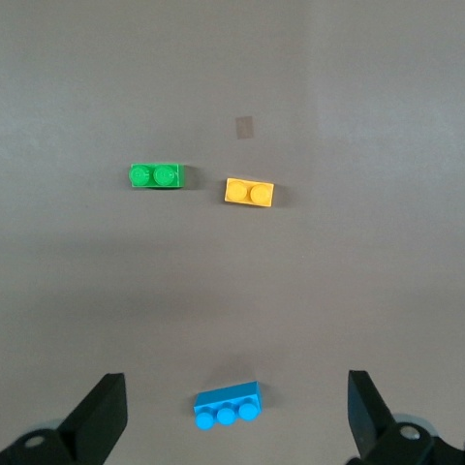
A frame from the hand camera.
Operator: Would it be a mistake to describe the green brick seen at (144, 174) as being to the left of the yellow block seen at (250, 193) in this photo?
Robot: no
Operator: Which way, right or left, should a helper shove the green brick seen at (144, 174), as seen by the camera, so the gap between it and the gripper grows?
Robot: left
